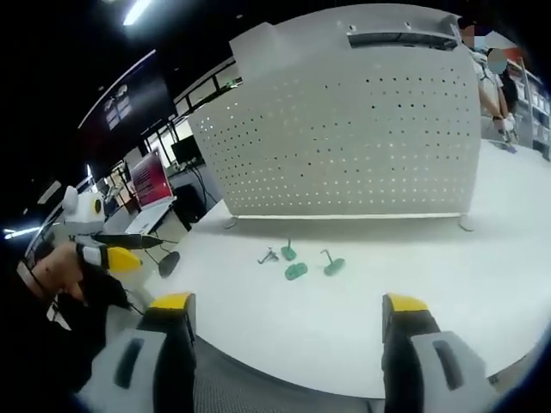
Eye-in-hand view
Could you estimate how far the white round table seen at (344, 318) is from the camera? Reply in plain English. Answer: Estimated at 0.240 m.
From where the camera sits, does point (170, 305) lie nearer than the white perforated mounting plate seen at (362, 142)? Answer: yes
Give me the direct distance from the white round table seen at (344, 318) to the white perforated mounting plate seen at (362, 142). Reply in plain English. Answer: 0.317 m
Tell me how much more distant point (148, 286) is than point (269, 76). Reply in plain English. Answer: 0.135 m more distance.
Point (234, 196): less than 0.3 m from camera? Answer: no
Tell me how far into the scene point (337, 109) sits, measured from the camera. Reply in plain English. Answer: Its depth is about 0.295 m.
